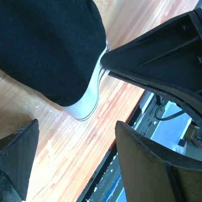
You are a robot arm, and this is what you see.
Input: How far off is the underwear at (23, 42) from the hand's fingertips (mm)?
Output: Looks like 74 millimetres.
